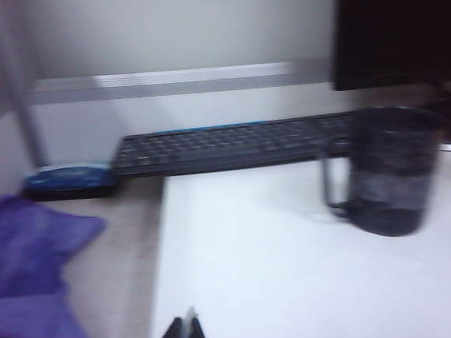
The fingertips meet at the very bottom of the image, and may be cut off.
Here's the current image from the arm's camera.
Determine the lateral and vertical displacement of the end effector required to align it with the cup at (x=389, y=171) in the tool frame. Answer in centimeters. 14.5 cm to the right, then 5.9 cm down
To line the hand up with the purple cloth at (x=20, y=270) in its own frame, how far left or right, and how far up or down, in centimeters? 18.3 cm to the left, then 15.9 cm down
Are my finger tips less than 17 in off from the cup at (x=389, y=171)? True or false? true
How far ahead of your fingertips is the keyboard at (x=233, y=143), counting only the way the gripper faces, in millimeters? 399 mm
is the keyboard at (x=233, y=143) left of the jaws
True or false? false
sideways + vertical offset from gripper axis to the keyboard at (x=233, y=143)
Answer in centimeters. 1.8 cm to the right, then 11.5 cm down
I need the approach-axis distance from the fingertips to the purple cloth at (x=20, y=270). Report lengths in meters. 0.195 m
